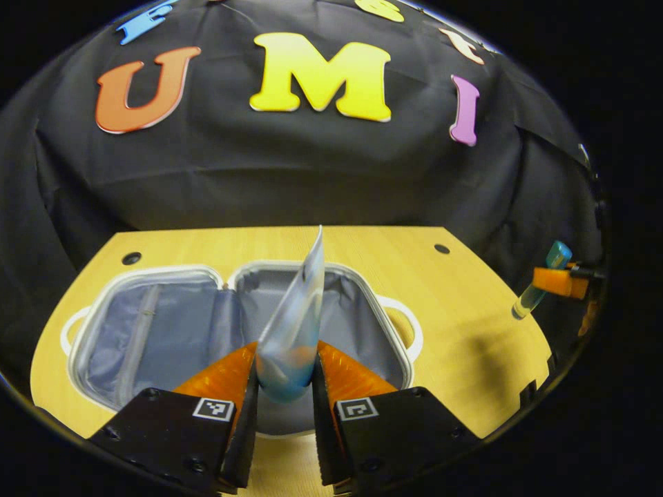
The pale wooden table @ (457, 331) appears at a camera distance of 34 cm.
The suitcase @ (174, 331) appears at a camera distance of 21 cm.
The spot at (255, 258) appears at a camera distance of 43 cm.
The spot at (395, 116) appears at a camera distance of 45 cm.
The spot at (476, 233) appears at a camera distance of 74 cm.
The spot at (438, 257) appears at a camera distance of 55 cm.
